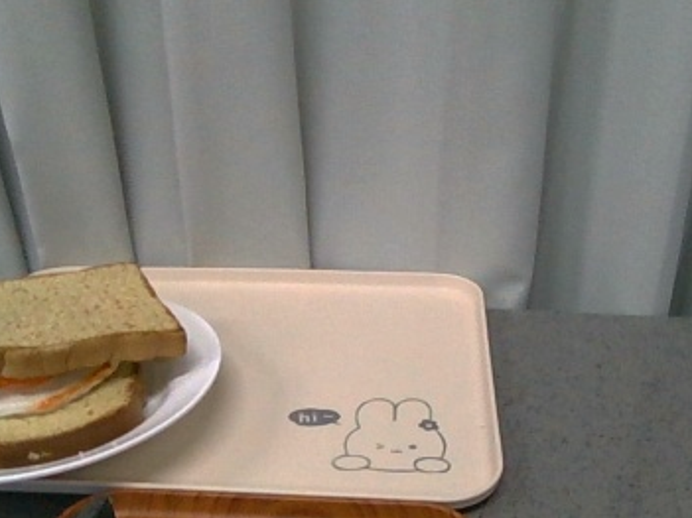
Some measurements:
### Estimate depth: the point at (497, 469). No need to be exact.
Roughly 43 cm.

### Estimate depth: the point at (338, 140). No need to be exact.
Roughly 61 cm.

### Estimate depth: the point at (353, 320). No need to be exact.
Roughly 60 cm.

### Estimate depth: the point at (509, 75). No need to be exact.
Roughly 56 cm.

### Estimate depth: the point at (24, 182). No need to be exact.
Roughly 62 cm.

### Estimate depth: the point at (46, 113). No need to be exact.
Roughly 59 cm.

